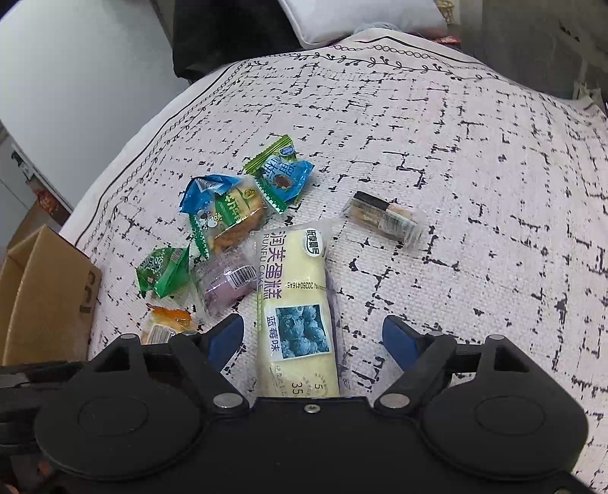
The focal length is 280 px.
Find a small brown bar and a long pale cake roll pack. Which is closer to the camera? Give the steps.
Small brown bar: at (384, 220), depth ≈ 17.9 cm
Long pale cake roll pack: at (294, 300), depth ≈ 14.1 cm
Comparison: 14.1 < 17.9
Closer to the camera: long pale cake roll pack
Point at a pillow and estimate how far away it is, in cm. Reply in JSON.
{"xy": [353, 19], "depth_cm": 36.9}
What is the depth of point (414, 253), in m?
0.175
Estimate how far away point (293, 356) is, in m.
0.127
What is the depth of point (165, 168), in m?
0.321
